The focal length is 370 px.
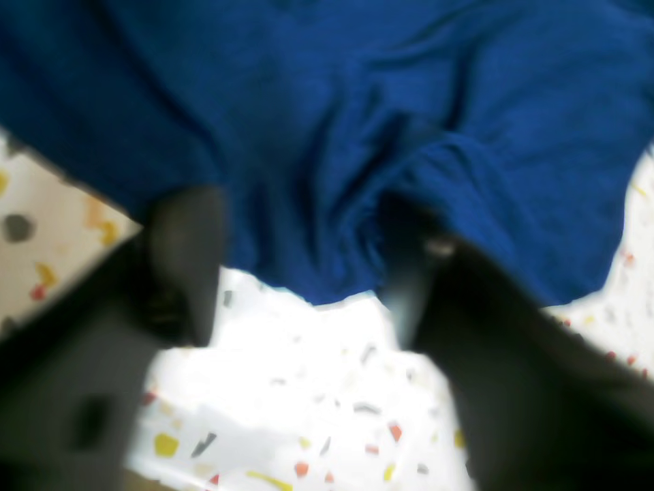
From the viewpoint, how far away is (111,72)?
17.8 cm

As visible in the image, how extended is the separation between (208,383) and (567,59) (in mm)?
313

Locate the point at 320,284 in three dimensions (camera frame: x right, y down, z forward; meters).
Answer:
(-0.004, 0.022, 0.213)

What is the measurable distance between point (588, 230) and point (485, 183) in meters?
0.094

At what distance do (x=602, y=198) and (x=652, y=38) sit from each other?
0.423ft

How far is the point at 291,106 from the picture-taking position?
20.4 centimetres

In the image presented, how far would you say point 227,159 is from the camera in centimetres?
19.8

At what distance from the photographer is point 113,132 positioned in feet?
0.592

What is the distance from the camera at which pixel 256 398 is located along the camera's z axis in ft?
0.688

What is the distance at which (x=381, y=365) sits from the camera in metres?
0.236

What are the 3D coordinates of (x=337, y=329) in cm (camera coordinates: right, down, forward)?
(0.6, 5.0, 22.6)

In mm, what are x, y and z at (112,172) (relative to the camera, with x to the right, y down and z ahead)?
(-109, -37, 182)

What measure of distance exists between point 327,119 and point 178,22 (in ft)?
0.297

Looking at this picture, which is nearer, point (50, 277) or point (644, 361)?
point (50, 277)

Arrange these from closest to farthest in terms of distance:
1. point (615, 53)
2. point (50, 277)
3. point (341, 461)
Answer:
point (50, 277)
point (341, 461)
point (615, 53)

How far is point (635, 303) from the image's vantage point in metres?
0.303

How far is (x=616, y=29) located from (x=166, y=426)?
0.393 metres

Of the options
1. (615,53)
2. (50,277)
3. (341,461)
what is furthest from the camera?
(615,53)

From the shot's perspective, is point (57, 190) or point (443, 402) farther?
point (443, 402)

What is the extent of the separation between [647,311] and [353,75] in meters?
0.290

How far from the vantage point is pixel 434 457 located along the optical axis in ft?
0.812

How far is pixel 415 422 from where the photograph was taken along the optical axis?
243 millimetres

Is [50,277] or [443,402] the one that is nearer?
[50,277]
